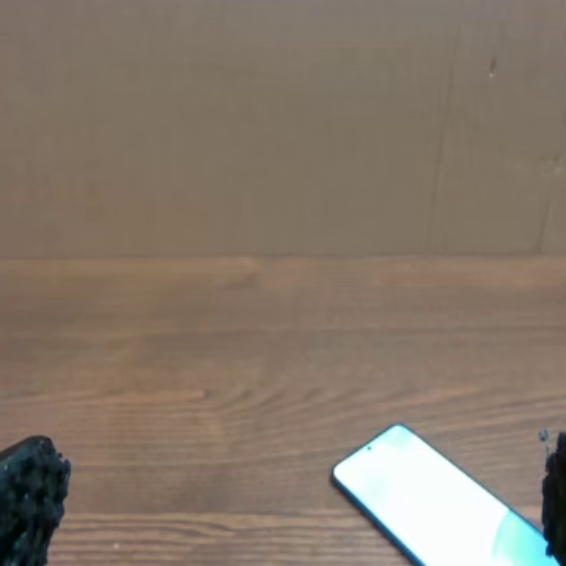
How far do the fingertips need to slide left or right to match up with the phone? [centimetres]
9.1 cm to the right

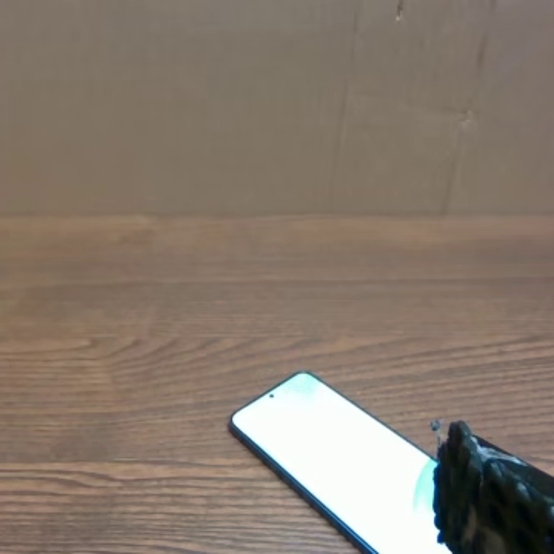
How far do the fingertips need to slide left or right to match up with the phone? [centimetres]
8.5 cm to the right

